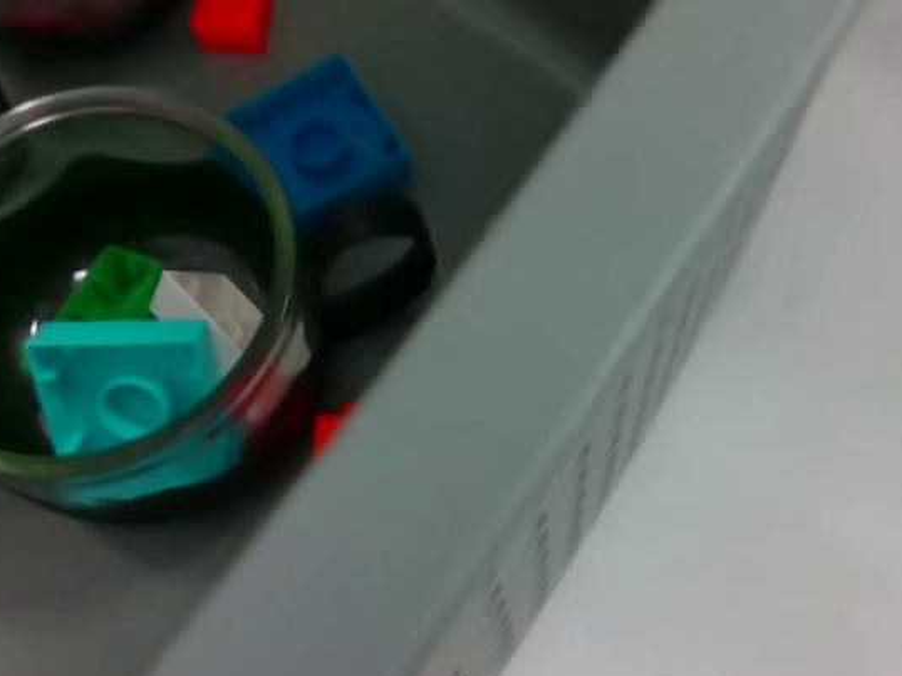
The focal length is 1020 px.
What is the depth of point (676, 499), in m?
0.21
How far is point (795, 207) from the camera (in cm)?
23.5
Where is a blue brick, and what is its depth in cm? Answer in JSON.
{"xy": [334, 150], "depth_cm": 22.2}
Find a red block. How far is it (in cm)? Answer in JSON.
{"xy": [228, 26], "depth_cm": 23.9}
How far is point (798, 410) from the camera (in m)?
0.22
